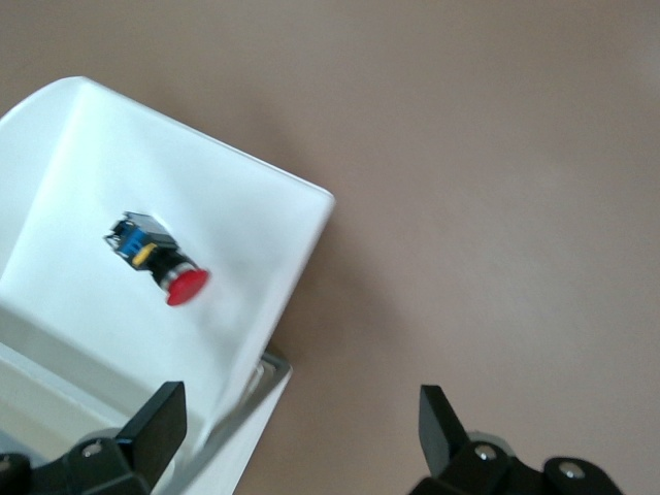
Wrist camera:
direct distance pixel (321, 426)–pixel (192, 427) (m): 0.18
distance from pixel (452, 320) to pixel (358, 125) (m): 0.24
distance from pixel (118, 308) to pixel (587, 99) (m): 0.49
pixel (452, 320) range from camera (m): 0.43
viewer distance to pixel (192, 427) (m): 0.33
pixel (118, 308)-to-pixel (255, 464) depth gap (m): 0.14
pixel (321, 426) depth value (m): 0.46
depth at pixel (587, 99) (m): 0.41
